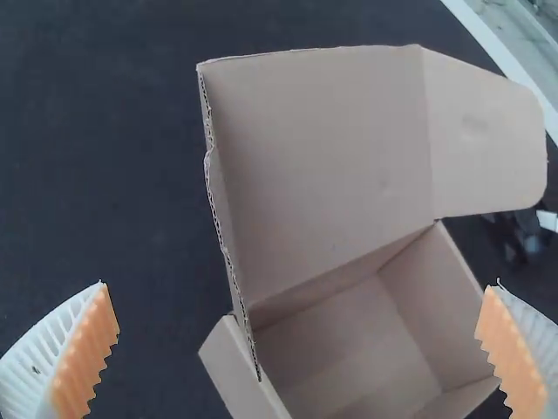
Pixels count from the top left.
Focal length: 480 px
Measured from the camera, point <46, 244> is 0.311 m away.
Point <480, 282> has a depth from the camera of 0.455 m.
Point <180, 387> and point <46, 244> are 0.143 m apart.
